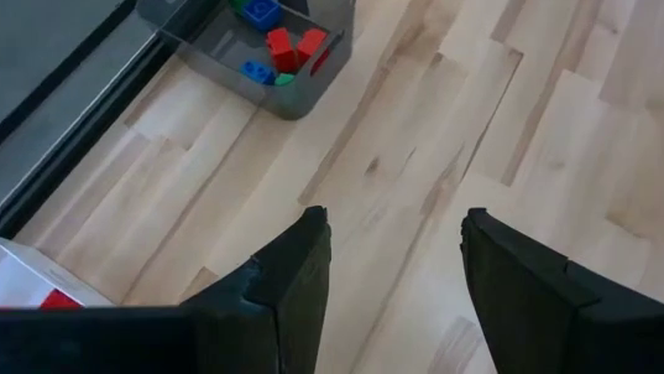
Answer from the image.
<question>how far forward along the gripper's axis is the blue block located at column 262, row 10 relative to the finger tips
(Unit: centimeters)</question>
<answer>39.0 cm</answer>
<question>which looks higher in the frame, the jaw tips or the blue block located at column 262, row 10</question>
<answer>the blue block located at column 262, row 10</answer>
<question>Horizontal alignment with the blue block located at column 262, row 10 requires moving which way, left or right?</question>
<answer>left</answer>
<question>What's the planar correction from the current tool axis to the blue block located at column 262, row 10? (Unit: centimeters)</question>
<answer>left by 12.4 cm, up by 5.5 cm</answer>
